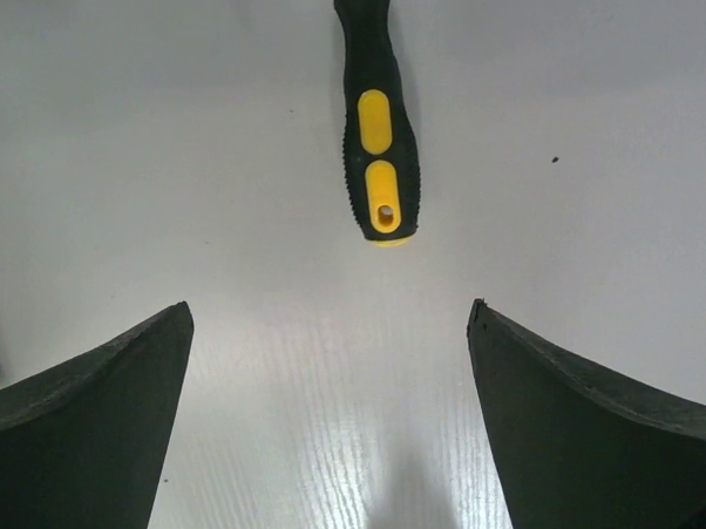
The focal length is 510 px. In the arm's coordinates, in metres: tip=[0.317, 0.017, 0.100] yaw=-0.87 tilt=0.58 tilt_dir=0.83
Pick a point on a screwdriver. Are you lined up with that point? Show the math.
Screwdriver: pixel (379, 140)
Where the gripper would land: (346, 231)
Gap right in the image: about 0.014 m
Gap up in the image: about 0.044 m
Image right, in the arm's axes = (cos(yaw), sin(yaw)) = (cos(-0.87), sin(-0.87)) = (0.645, -0.764)
Image up, in the arm's axes = (-sin(yaw), cos(yaw)) = (0.764, 0.645)
Move = gap right * image right + gap up * image up = 0.014 * (0.645, -0.764) + 0.044 * (0.764, 0.645) = (0.043, 0.018) m
Goal = tip + move = (0.317, 0.017) + (0.043, 0.018) = (0.360, 0.035) m
Length of the move = sqrt(0.043^2 + 0.018^2) = 0.047 m
Lined up (within 0.02 m)? 0.047 >= 0.02, so no
